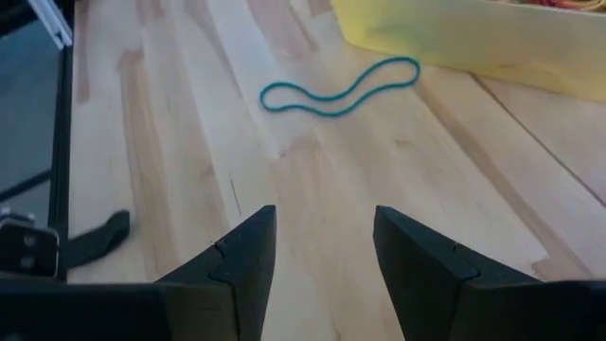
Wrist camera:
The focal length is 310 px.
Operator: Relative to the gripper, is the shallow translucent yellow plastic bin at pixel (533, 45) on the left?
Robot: nope
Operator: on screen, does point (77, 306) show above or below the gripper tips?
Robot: below
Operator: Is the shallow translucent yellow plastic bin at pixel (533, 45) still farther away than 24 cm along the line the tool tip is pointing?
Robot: nope
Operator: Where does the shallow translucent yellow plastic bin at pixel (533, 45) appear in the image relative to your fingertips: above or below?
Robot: above
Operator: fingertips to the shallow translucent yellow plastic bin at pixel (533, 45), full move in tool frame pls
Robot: right: 14.1 cm; up: 6.1 cm; forward: 12.0 cm
